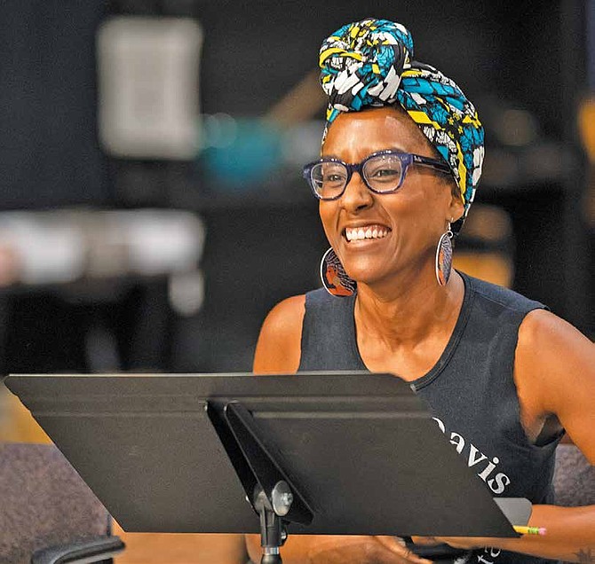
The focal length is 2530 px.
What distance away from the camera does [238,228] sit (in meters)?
9.21

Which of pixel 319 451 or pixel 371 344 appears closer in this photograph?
pixel 319 451

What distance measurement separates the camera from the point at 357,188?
3.87 meters

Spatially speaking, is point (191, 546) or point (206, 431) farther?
point (191, 546)

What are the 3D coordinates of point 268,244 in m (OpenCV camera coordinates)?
(-0.11, -0.14, 9.24)

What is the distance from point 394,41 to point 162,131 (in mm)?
4861

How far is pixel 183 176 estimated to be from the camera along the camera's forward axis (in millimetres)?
8648

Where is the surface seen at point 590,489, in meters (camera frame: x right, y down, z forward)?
(0.50, 0.35, 4.29)

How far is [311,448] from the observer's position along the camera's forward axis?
10.3ft

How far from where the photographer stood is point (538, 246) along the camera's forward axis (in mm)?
8352

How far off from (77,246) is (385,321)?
4526 mm

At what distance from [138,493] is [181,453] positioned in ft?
0.67

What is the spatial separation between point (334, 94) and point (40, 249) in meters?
4.65

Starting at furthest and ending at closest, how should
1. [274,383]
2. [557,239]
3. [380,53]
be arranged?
[557,239]
[380,53]
[274,383]

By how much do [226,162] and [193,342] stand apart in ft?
2.06

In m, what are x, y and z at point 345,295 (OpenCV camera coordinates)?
(0.08, 0.02, 4.19)

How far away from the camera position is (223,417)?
10.3 ft

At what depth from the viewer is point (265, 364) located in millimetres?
4441

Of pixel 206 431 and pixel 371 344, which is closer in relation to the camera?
pixel 206 431

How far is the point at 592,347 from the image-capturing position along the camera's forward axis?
3846mm

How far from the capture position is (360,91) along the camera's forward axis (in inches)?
151

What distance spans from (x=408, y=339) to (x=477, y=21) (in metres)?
5.02

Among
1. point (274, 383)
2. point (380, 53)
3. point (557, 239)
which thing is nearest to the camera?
point (274, 383)
